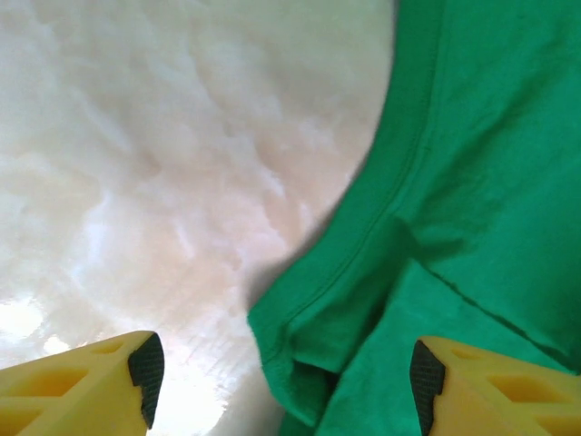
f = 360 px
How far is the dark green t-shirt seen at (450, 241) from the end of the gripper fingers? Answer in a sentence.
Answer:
The Euclidean distance from the gripper fingertips to the dark green t-shirt is 12.1 centimetres.
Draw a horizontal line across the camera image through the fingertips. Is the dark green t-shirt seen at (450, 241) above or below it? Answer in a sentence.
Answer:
The dark green t-shirt seen at (450, 241) appears above the fingertips in the camera image.
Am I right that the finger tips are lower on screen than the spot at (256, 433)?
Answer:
No.
